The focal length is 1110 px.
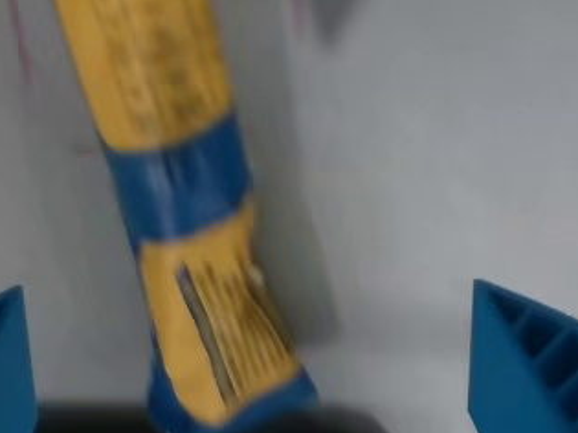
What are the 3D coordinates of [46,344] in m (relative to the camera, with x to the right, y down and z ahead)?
(-0.063, 0.033, 0.287)

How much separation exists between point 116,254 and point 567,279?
116 millimetres

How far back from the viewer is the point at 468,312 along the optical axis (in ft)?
0.949

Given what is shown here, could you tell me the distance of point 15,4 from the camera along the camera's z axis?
258mm

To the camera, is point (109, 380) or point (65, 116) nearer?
point (65, 116)

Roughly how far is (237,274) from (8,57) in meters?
0.075

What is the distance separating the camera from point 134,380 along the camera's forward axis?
11.48 inches

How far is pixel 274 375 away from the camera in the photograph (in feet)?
0.873

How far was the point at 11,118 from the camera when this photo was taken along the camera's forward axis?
0.876ft

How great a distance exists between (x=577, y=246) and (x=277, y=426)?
91 mm

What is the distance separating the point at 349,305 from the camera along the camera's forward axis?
287mm

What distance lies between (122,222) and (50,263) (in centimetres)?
2.1

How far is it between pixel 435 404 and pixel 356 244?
52mm

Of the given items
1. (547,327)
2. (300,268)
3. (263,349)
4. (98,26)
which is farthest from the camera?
(300,268)

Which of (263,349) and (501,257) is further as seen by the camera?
(501,257)

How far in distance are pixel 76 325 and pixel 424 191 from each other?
3.77 inches

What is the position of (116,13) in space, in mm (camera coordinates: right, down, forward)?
(-35, -40, 225)

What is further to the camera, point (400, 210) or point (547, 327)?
point (400, 210)

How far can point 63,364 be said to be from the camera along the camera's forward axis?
28.9 cm

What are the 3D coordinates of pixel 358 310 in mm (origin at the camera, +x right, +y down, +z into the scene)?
(18, 25, 288)

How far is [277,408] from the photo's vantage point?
272 mm

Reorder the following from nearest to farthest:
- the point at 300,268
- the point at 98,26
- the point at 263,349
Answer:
the point at 98,26 < the point at 263,349 < the point at 300,268

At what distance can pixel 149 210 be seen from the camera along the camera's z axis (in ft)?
0.796
